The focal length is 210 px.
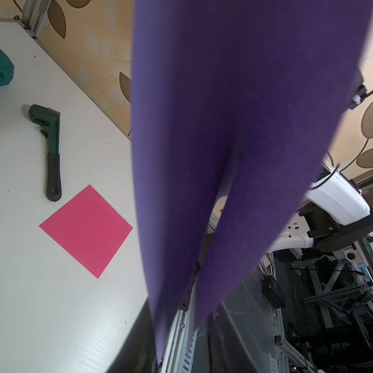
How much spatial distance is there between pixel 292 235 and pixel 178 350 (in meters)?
0.343

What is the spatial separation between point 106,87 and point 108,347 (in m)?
0.687

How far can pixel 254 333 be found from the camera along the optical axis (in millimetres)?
671

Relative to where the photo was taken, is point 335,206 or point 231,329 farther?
point 335,206

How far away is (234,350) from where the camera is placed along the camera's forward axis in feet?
0.209

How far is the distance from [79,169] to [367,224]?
0.606 meters

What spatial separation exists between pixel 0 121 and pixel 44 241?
25.2 cm

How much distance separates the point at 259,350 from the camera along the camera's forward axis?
65.2 centimetres

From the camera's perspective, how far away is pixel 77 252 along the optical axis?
40.6 cm

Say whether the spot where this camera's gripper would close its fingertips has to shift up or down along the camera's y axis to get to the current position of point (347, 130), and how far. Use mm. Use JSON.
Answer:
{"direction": "up", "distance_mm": 201}

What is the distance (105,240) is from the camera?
1.508 feet

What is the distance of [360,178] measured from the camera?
659 millimetres

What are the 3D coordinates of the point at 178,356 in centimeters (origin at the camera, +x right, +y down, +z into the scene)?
(-1.9, 34.4, 44.7)

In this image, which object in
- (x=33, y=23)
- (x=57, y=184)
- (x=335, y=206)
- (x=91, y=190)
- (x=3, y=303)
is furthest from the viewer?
(x=33, y=23)

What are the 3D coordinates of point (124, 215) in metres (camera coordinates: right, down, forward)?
(-0.160, 0.069, 0.529)

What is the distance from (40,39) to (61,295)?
2.445ft

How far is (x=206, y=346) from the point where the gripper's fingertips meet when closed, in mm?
529

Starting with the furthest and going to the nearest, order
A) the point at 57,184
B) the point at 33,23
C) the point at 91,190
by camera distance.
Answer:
the point at 33,23, the point at 91,190, the point at 57,184

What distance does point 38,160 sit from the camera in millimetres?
434

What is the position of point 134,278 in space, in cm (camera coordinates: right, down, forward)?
(-11.8, 19.4, 46.6)

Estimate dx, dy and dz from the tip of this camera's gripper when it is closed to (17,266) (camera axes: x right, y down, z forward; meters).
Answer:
(-0.271, 0.070, 0.234)

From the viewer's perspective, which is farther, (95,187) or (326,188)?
(95,187)

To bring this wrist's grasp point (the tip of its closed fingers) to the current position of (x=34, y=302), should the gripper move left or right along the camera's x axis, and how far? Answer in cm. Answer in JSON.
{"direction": "left", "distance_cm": 23.9}

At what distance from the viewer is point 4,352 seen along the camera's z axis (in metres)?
0.278

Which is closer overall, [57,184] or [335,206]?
[335,206]

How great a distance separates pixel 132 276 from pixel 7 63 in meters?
0.498

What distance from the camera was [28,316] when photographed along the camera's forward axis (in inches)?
12.27
